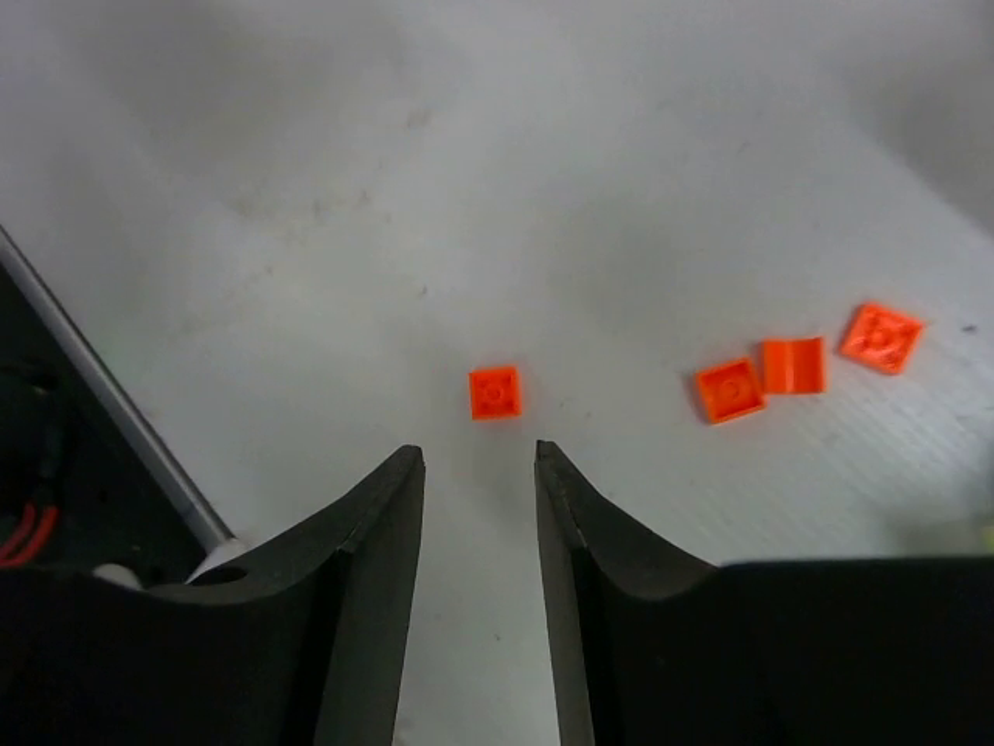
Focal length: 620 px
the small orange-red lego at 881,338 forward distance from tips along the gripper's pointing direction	3.6 cm
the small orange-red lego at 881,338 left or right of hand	right
